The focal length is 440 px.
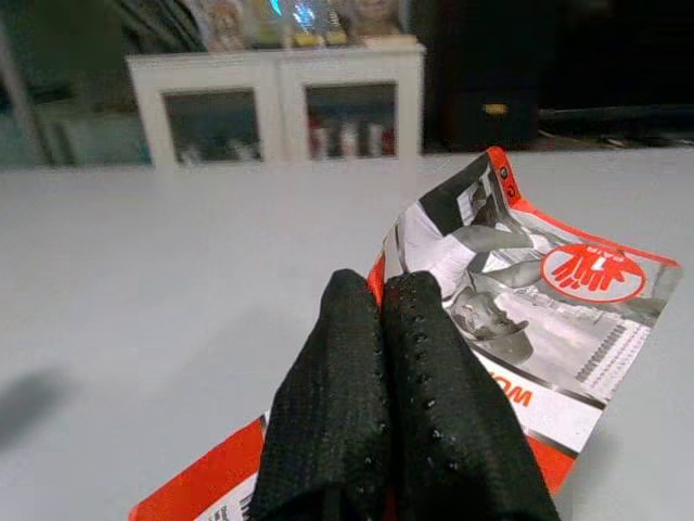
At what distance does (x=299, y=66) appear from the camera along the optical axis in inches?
40.64

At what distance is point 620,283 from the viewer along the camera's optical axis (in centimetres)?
13.9

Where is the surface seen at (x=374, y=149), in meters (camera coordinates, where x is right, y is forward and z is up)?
(0.072, 1.143, 0.276)

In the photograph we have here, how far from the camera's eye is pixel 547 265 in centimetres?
14.4

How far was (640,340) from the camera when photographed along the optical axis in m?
0.134

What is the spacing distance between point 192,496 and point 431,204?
0.329 ft

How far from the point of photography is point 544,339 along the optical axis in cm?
12.9

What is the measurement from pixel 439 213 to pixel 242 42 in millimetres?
1292

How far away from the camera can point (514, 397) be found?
114 mm

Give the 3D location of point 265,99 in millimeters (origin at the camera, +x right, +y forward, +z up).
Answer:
(-198, 1065, 378)

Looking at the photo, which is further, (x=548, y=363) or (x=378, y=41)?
(x=378, y=41)

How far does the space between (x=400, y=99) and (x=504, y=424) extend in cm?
108.6

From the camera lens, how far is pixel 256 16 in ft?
4.019

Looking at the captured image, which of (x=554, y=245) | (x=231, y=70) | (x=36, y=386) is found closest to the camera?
(x=554, y=245)

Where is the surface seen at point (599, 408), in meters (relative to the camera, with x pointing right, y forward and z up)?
(0.067, 0.116, -0.041)

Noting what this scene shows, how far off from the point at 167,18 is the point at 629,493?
1473mm

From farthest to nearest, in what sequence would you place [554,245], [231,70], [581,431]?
[231,70] → [554,245] → [581,431]

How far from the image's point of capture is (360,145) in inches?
44.96

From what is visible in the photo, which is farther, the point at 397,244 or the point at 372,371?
the point at 397,244

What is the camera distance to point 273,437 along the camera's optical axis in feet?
0.202

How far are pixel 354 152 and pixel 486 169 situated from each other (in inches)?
40.23

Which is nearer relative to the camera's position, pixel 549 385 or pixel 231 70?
pixel 549 385

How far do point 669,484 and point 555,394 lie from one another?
13.0cm
